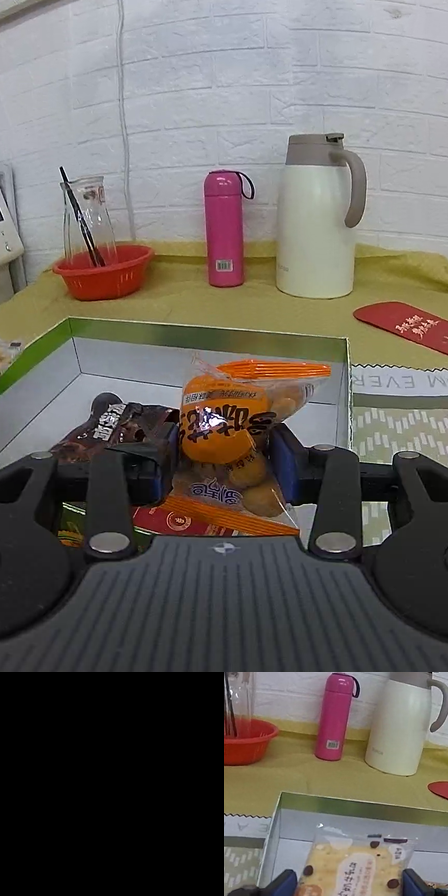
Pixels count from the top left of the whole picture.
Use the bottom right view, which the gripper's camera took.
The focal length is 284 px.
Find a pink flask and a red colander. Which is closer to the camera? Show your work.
Pink flask: at (334, 717), depth ≈ 60.7 cm
Red colander: at (235, 743), depth ≈ 47.7 cm
Compare the depths: 47.7 < 60.7
Closer: red colander
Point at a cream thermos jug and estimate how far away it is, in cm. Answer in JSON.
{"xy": [403, 720], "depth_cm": 60.0}
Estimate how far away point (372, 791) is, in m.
0.551
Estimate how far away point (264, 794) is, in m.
0.450
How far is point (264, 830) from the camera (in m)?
0.367
